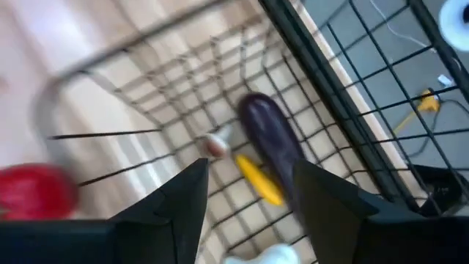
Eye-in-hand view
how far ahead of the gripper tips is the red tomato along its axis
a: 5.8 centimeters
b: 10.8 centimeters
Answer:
a
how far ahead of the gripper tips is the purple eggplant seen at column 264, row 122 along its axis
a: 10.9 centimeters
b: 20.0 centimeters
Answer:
a
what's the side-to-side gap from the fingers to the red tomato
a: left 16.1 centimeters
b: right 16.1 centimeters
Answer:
a
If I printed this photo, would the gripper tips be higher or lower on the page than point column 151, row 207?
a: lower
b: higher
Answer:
b
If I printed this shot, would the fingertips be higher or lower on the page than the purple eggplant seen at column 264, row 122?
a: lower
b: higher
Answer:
a
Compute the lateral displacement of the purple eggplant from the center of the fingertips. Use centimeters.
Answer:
Right 1.7 centimeters
